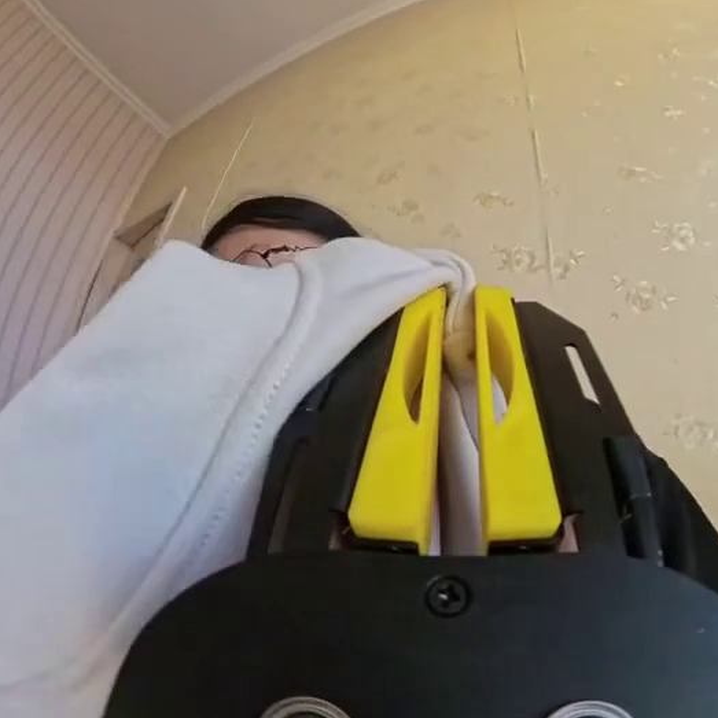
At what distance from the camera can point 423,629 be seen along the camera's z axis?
49mm

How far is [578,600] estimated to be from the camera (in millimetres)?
46

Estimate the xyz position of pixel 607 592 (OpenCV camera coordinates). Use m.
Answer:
(0.034, 0.037, 0.045)

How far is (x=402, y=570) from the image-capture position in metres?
0.056

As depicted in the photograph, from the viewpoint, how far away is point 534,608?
47 millimetres

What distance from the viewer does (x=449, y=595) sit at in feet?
0.179

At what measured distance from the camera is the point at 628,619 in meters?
0.041

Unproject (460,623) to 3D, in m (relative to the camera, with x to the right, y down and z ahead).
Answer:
(0.012, 0.039, 0.048)

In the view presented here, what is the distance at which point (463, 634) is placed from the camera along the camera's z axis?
0.047 metres

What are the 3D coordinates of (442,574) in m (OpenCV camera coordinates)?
(0.011, 0.033, 0.054)

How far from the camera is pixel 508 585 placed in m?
0.051

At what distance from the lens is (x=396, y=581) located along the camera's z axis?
0.181 feet
